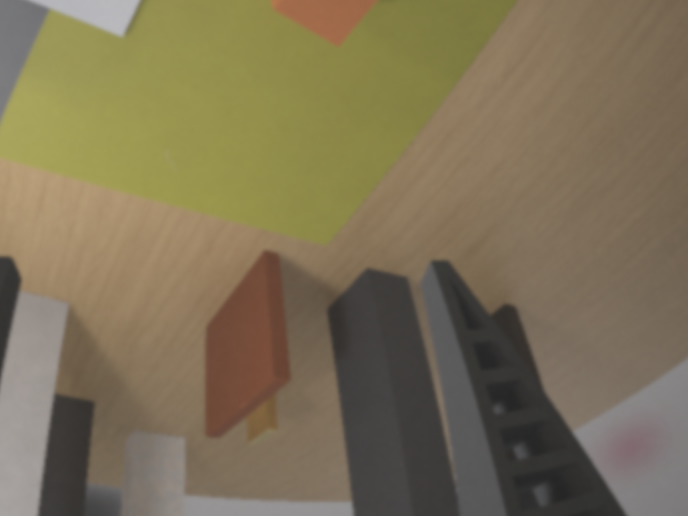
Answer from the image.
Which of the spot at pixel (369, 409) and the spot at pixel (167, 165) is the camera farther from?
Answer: The spot at pixel (369, 409)
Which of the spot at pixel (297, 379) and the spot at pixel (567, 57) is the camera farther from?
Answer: The spot at pixel (297, 379)
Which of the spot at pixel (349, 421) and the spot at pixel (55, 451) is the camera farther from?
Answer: The spot at pixel (55, 451)
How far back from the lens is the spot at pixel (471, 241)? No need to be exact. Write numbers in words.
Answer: One hundred eighty-eight centimetres
